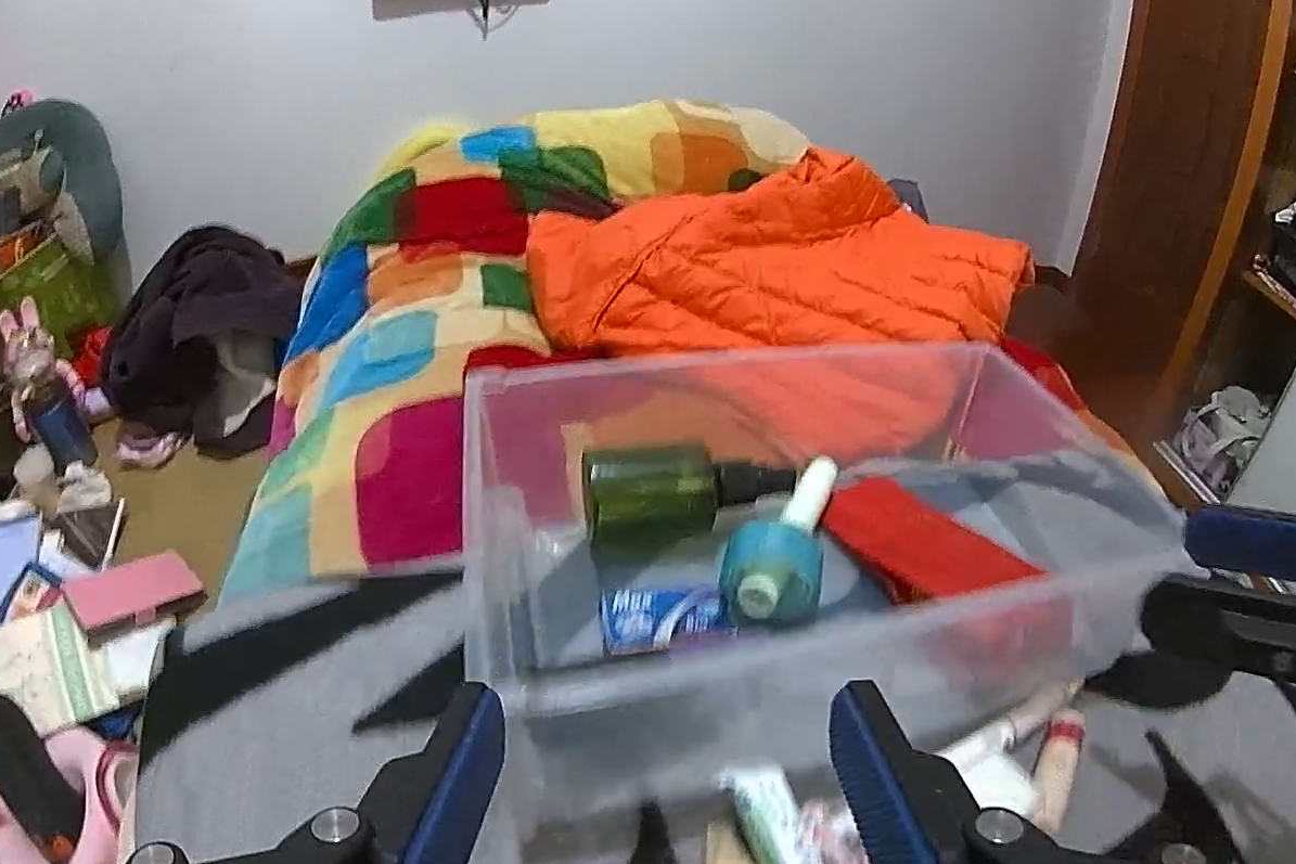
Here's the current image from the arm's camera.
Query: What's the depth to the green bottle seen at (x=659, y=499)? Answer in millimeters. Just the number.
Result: 274
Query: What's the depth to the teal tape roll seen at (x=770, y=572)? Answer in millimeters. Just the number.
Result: 238
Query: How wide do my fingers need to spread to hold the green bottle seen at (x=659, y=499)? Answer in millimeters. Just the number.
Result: 39
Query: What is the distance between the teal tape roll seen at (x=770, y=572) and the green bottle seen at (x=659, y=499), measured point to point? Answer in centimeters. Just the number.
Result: 6.1
